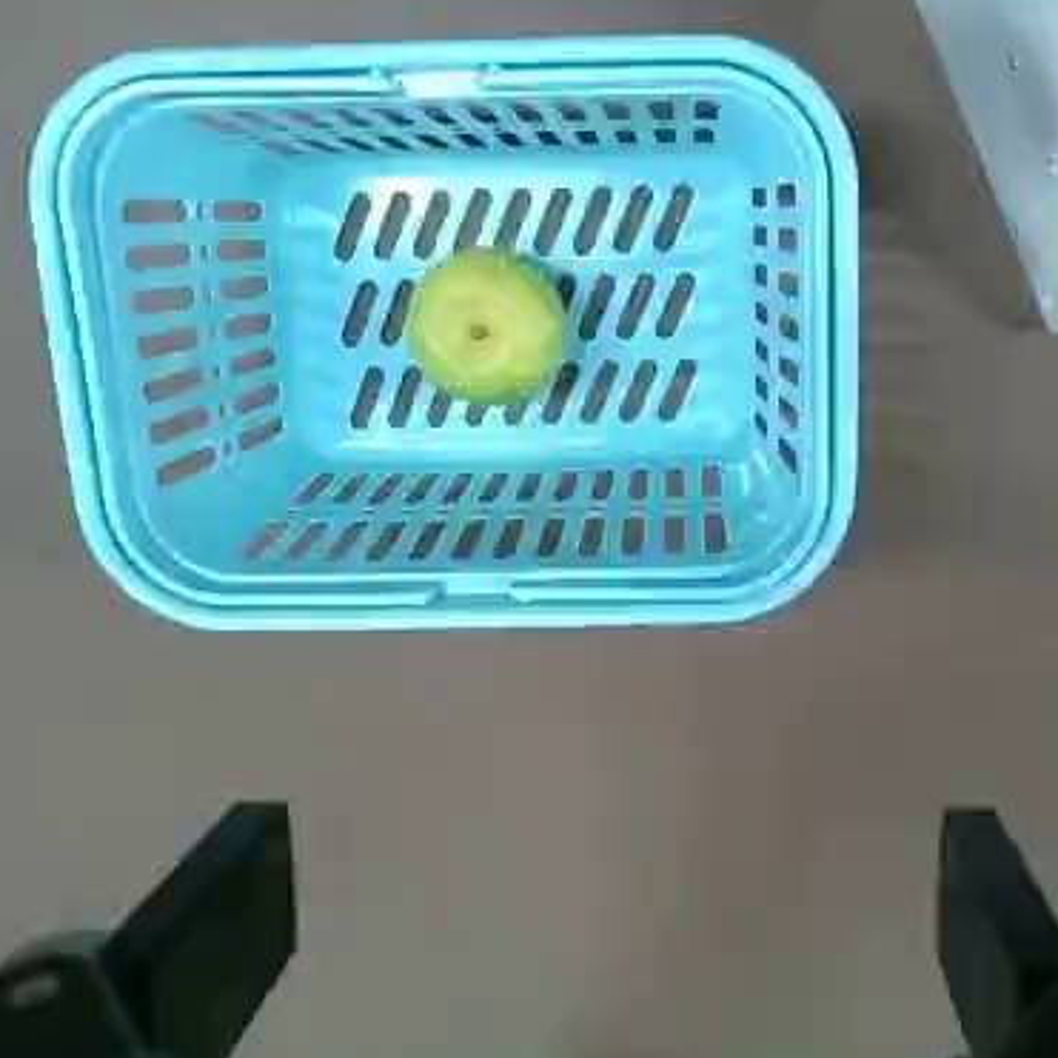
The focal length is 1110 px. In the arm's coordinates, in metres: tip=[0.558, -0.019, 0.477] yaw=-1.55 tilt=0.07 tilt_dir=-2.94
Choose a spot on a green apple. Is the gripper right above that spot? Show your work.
Green apple: pixel (489, 320)
Spot straight below the gripper: (669, 392)
Error right in the picture ≈ -0.088 m
Error up in the picture ≈ 0.045 m
Picture right, in the arm's axes = (cos(yaw), sin(yaw)) = (cos(-1.55), sin(-1.55)) = (0.021, -1.000)
Picture up, in the arm's axes = (-sin(yaw), cos(yaw)) = (1.000, 0.021)
Move = error right × picture right + error up × picture up = -0.088 × (0.021, -1.000) + 0.045 × (1.000, 0.021) = (0.043, 0.089) m
Target = tip + move = (0.558, -0.019) + (0.043, 0.089) = (0.601, 0.070) m
Distance to move = √(0.043² + 0.089²) = 0.099 m
Lined up (within 0.02 m)? 0.099 ≥ 0.02, so no
